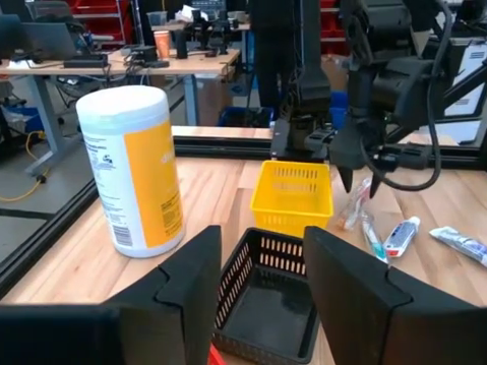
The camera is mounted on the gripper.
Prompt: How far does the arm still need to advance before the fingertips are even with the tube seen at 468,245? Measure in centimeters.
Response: approx. 28.4 cm

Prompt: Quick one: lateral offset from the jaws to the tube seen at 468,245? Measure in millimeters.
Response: right: 299 mm

